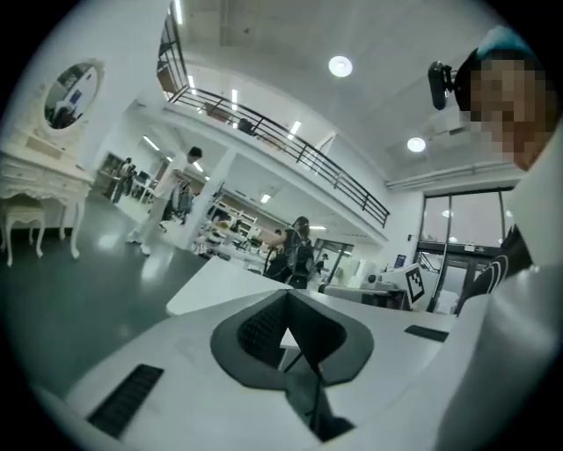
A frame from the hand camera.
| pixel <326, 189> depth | 3.18 m. |
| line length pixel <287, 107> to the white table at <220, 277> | 5.79 m. |
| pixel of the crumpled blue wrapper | Not found. |
